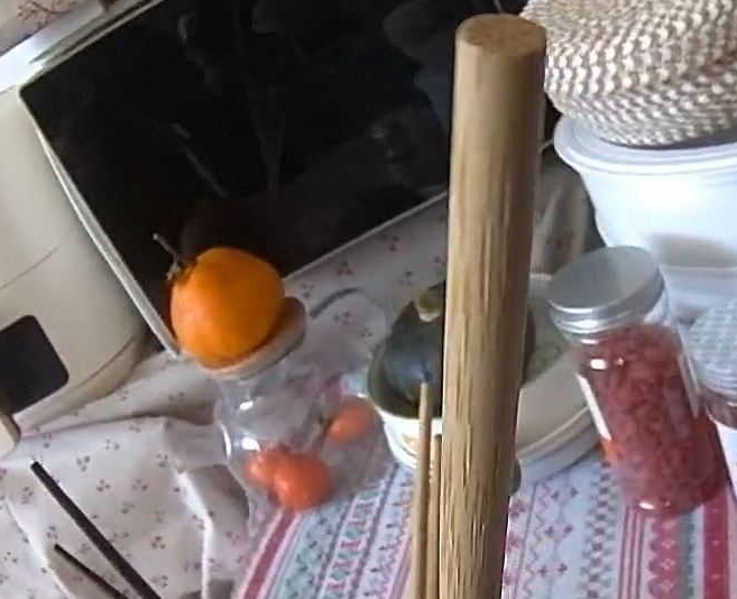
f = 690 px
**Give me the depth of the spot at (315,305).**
64.2 cm

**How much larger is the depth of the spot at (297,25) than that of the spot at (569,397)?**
11.7 cm

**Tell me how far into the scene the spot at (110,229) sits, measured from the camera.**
61.7 cm

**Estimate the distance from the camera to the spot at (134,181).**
60.9 cm

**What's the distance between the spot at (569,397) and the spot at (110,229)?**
36.7 cm

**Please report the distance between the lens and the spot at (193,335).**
54.6 cm

